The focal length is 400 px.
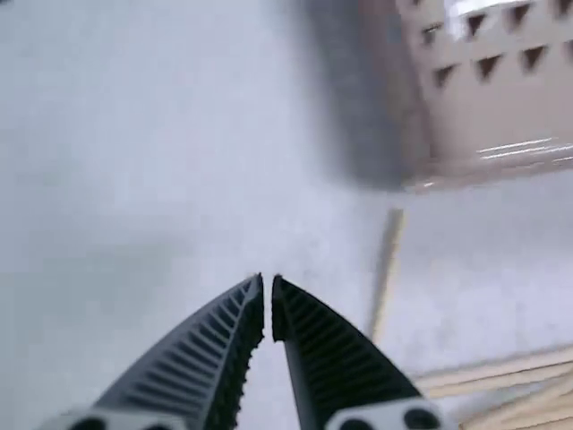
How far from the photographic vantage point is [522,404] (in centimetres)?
19.8

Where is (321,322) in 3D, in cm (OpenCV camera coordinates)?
(0.9, 2.8, 10.7)

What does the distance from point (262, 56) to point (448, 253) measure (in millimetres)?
149

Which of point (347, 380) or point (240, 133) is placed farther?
point (240, 133)

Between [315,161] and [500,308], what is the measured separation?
0.12 m

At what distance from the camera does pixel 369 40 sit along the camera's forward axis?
22.4 cm

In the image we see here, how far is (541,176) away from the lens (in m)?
0.20

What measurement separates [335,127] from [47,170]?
6.79 inches

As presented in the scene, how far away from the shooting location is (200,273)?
224 millimetres

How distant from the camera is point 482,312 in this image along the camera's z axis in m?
0.20

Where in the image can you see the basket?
(483,81)

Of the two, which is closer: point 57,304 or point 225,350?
point 225,350

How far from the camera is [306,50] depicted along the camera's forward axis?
22.9 cm

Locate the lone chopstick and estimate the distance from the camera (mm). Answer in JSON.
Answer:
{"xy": [387, 270], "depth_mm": 211}

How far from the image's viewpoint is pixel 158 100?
238mm

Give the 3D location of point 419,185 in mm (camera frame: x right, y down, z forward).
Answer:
(69, -16, 211)

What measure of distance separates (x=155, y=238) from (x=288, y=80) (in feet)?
0.38

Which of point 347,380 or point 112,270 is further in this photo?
point 112,270

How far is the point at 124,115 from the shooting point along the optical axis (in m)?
0.24
